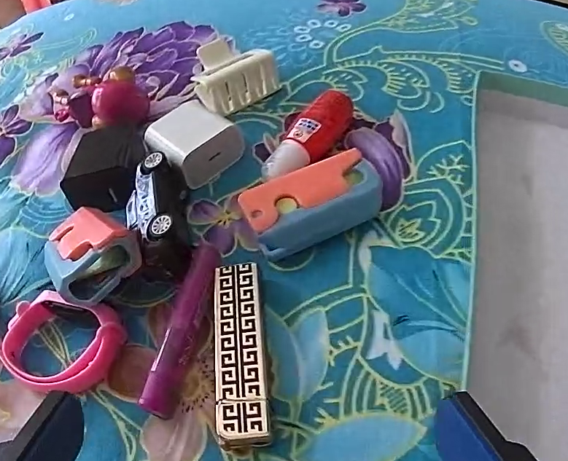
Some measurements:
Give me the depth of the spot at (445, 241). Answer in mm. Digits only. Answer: 208
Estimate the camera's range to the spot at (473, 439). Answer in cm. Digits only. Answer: 8.7
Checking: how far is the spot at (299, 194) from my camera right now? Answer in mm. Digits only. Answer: 212
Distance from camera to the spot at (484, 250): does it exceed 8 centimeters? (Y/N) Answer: Y
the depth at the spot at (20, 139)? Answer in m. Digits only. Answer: 0.305
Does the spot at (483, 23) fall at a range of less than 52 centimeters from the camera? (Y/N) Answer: Y
